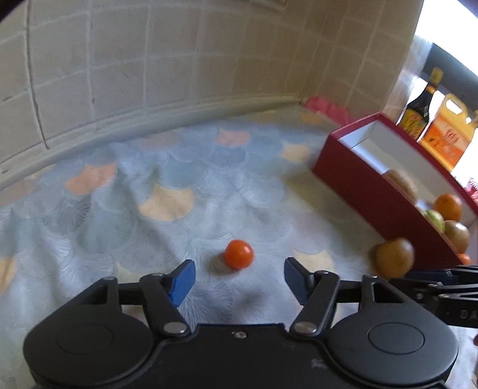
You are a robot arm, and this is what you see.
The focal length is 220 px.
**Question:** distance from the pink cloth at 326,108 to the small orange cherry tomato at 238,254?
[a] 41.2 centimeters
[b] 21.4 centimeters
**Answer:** [a]

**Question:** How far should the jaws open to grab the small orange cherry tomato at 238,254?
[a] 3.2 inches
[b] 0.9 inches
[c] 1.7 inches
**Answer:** [b]

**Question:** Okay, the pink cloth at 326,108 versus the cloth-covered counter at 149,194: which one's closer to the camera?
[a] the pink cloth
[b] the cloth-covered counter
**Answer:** [b]

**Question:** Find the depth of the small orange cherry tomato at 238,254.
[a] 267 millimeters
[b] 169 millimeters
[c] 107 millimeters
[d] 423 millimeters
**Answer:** [b]

